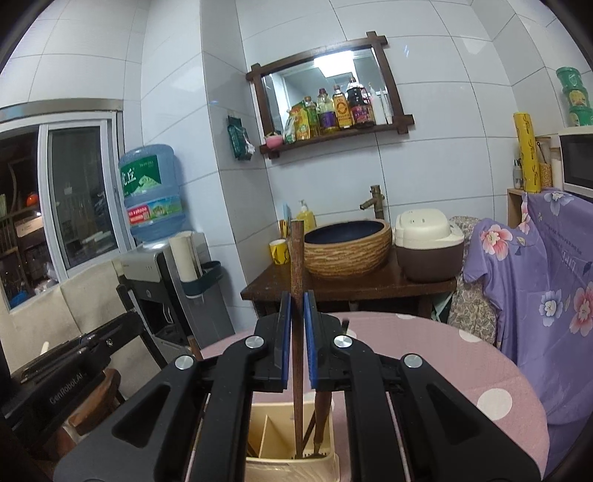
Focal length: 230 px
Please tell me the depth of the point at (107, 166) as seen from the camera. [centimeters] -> It's about 76.8 cm away.
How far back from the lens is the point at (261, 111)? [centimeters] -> Depth: 107.2 cm.
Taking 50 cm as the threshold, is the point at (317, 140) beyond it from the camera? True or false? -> true
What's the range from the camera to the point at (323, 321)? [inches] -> Close to 3.7 in.
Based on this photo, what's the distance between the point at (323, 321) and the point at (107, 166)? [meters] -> Around 1.207 m.
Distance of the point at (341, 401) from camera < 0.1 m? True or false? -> false
